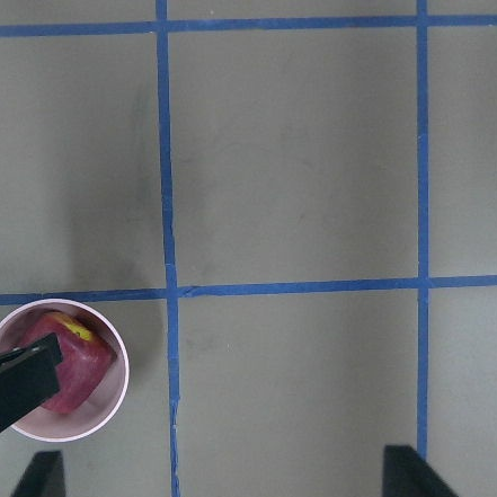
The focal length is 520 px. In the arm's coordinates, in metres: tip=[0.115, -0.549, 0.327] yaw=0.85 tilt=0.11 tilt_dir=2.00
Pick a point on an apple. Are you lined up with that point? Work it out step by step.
Apple: pixel (87, 355)
Going straight down, the gripper lands at: (183, 331)
Gap right in the image ≈ -0.082 m
Gap up in the image ≈ -0.012 m
Image right, in the arm's axes = (cos(yaw), sin(yaw)) = (cos(0.85), sin(0.85)) = (0.660, 0.751)
Image up, in the arm's axes = (-sin(yaw), cos(yaw)) = (-0.751, 0.660)
Move = gap right × image right + gap up × image up = -0.082 × (0.660, 0.751) + (-0.012) × (-0.751, 0.660) = (-0.045, -0.070) m
Goal = tip + move = (0.115, -0.549) + (-0.045, -0.070) = (0.070, -0.619) m
Length of the move = √((-0.045)² + (-0.070)²) = 0.083 m
Lined up (within 0.02 m)? 0.083 ≥ 0.02, so no
